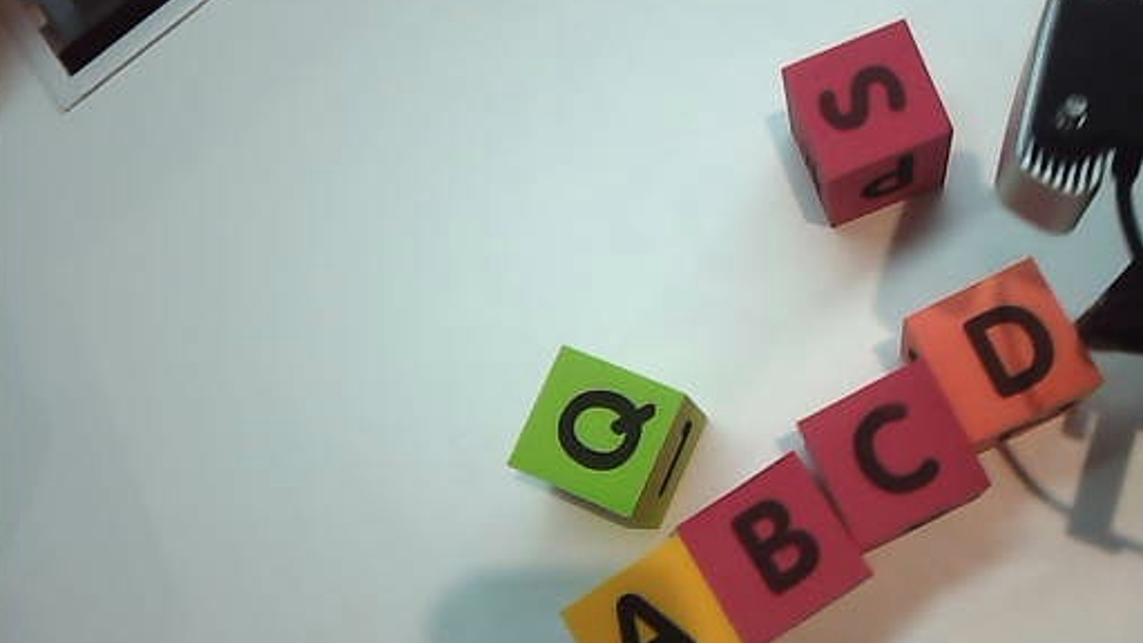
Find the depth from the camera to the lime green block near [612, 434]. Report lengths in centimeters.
36.7 centimeters
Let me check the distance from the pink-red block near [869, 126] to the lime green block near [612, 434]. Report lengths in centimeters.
14.8 centimeters
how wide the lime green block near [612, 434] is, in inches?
2.4 inches
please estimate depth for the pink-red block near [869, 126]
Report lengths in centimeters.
37.7 centimeters
